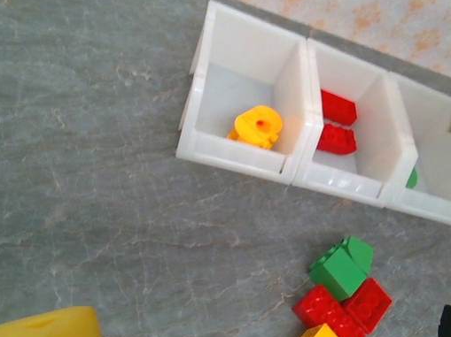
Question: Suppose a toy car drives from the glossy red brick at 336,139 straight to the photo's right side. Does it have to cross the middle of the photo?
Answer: no

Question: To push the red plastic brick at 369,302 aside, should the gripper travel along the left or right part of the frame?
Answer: right

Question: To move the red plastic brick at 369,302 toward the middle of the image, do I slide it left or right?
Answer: left

